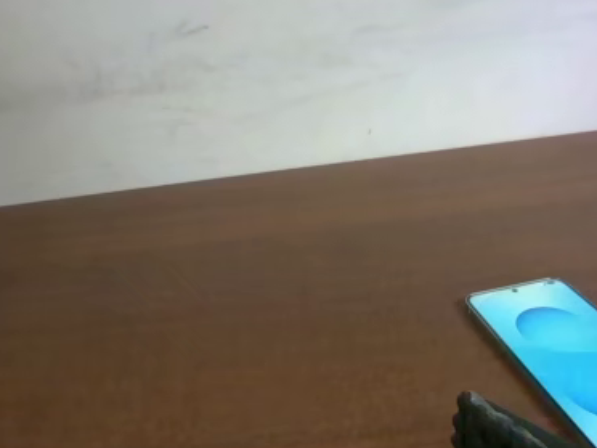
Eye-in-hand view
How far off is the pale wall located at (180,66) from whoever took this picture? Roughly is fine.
Approximately 56cm
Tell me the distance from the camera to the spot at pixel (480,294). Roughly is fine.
Approximately 39cm
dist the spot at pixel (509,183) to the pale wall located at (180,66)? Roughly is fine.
Approximately 36cm
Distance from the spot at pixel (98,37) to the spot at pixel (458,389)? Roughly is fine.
Approximately 47cm
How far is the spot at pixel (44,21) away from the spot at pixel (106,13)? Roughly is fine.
Approximately 7cm
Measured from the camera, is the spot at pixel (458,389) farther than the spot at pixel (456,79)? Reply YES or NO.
NO
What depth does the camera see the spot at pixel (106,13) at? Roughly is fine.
Approximately 52cm
